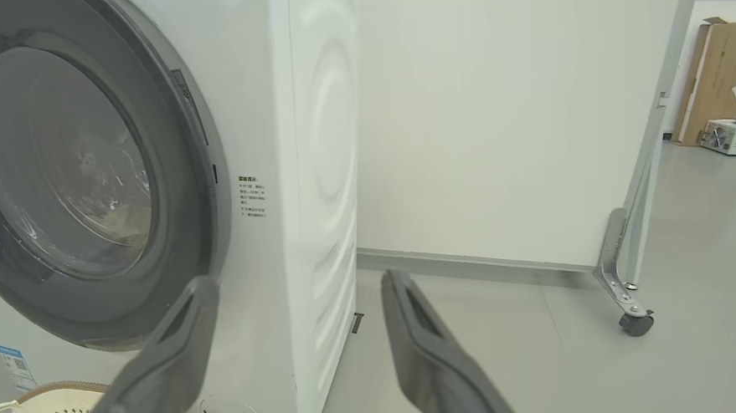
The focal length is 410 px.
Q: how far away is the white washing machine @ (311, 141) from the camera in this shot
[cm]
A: 51.2
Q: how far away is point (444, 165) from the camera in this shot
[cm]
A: 107.7
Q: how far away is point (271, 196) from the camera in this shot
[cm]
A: 44.0
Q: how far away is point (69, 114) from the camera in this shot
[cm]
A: 49.9
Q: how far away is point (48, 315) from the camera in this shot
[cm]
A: 52.5
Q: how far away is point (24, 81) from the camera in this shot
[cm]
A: 47.1
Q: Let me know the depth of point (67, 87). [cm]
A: 46.7
